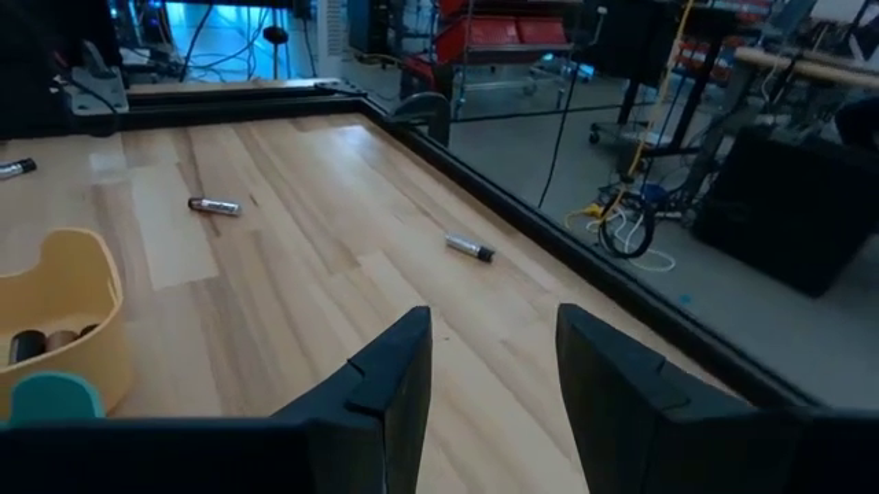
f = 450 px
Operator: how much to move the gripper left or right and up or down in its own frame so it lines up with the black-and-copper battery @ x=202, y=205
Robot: left 21.5 cm; down 4.3 cm
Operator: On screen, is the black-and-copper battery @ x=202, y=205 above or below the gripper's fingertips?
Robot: above
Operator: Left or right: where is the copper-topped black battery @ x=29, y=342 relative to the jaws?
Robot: left
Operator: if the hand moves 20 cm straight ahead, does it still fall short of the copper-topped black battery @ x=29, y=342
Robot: no
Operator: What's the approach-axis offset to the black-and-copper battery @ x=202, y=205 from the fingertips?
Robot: 27.2 cm
